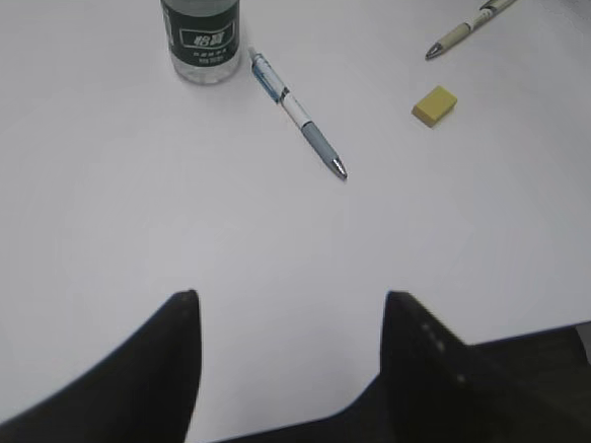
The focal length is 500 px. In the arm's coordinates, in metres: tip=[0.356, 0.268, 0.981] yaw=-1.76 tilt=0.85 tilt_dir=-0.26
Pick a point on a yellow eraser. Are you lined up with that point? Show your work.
Yellow eraser: pixel (439, 100)
Going straight down, the gripper lands at: (257, 411)
Error right in the picture ≈ 0.146 m
Error up in the picture ≈ 0.240 m
Picture right, in the arm's axes = (cos(yaw), sin(yaw)) = (cos(-1.76), sin(-1.76)) = (-0.188, -0.982)
Picture up, in the arm's axes = (-sin(yaw), cos(yaw)) = (0.982, -0.188)
Move = error right × picture right + error up × picture up = 0.146 × (-0.188, -0.982) + 0.240 × (0.982, -0.188) = (0.208, -0.188) m
New position = tip + move = (0.356, 0.268) + (0.208, -0.188) = (0.564, 0.080) m
Distance to move = √(0.208² + (-0.188)²) = 0.280 m
Lined up (within 0.02 m)? 0.280 ≥ 0.02, so no
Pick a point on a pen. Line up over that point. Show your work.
Pen: pixel (266, 75)
Going straight down, the gripper lands at: (257, 411)
Error right in the picture ≈ 0.000 m
Error up in the picture ≈ 0.261 m
Picture right, in the arm's axes = (cos(yaw), sin(yaw)) = (cos(-1.76), sin(-1.76)) = (-0.188, -0.982)
Picture up, in the arm's axes = (-sin(yaw), cos(yaw)) = (0.982, -0.188)
Move = error right × picture right + error up × picture up = 0.000 × (-0.188, -0.982) + 0.261 × (0.982, -0.188) = (0.256, -0.049) m
New position = tip + move = (0.356, 0.268) + (0.256, -0.049) = (0.612, 0.219) m
Distance to move = √(0.256² + (-0.049)²) = 0.261 m
Already lined up (within 0.02 m)? 0.261 ≥ 0.02, so no
